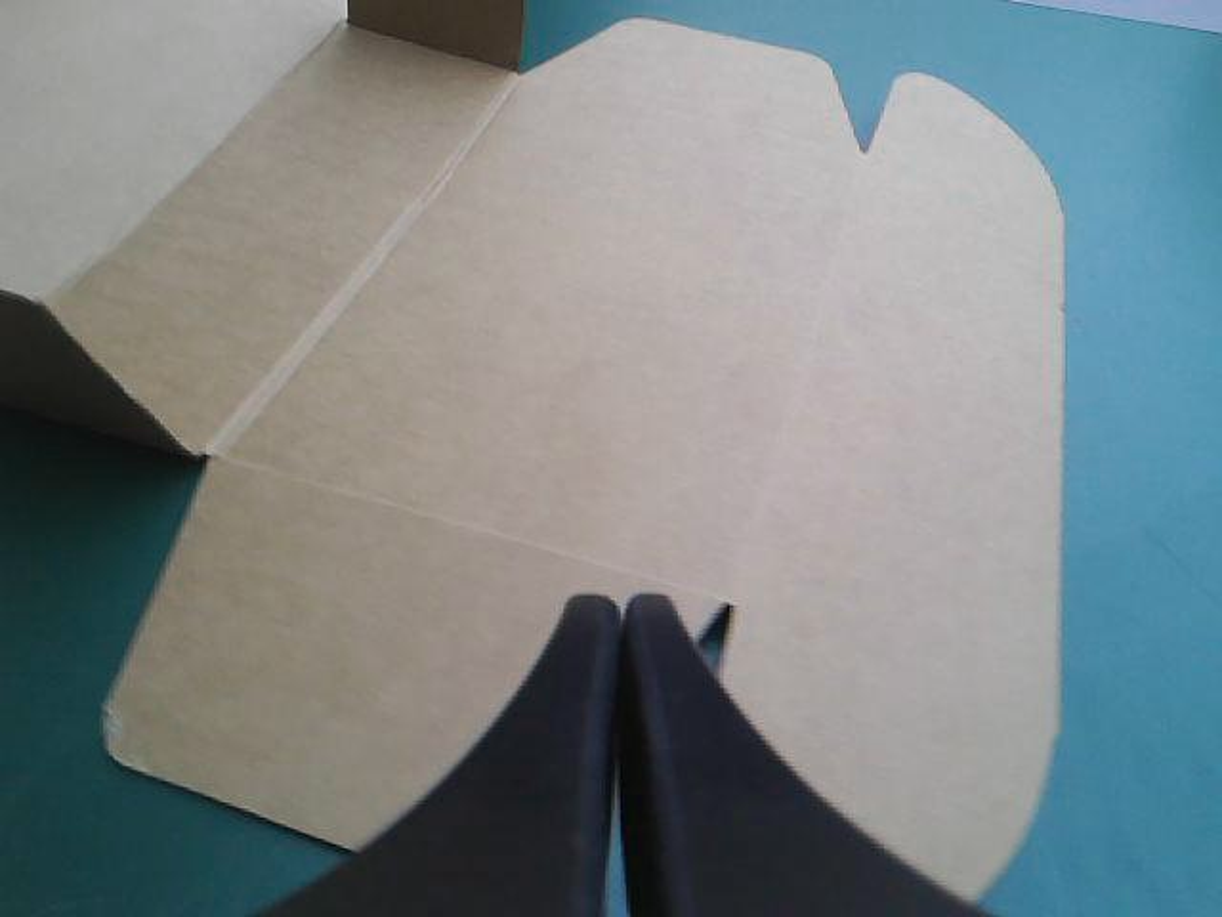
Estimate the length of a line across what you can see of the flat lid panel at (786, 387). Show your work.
True size: about 29.8 cm
Endpoints: (449, 184), (1058, 552)
Size in pixels = sqrt((1058 - 449)^2 + (552 - 184)^2) = 712 px
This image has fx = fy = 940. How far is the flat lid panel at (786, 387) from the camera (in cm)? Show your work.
Distance from the camera = focal length * true size / size in pixels = 940 * 29.8 / 712 = 39.3 cm
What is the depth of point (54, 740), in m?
0.250
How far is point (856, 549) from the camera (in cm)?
31.3
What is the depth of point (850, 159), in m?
0.487
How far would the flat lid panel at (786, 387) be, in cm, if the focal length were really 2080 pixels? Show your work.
Distance from the camera = focal length * true size / size in pixels = 2080 * 29.8 / 712 = 87.1 cm
